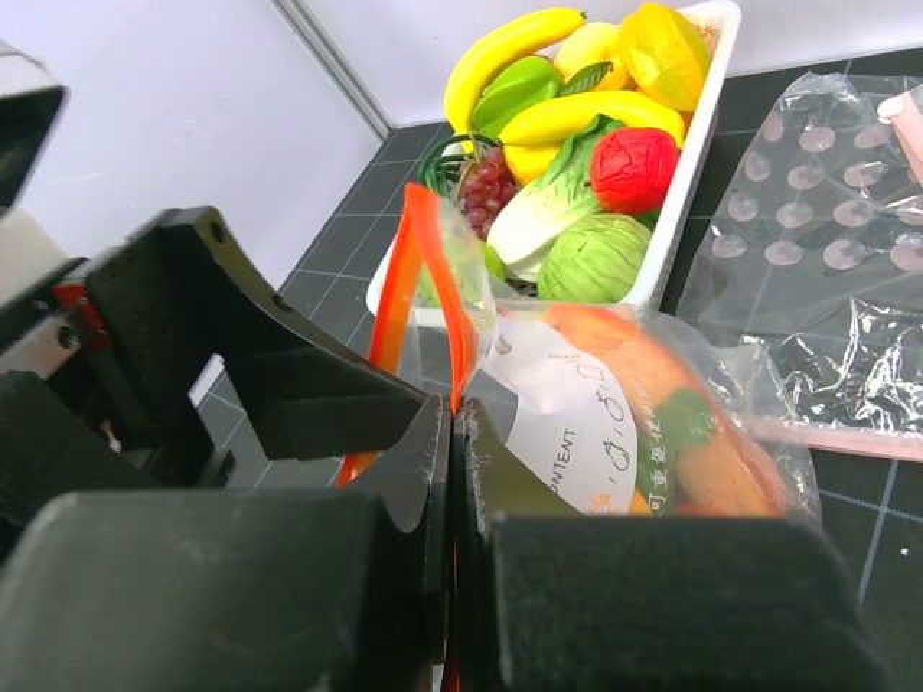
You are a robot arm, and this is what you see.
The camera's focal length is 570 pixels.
### Moving the wrinkled red fruit at pixel 632,166 the greatest distance sideways to touch a side border, which border, left or right, would it touch?
Left

### Is there more horizontal room between the wrinkled red fruit at pixel 632,166 and the right edge of the photo than between it and the left edge?
No

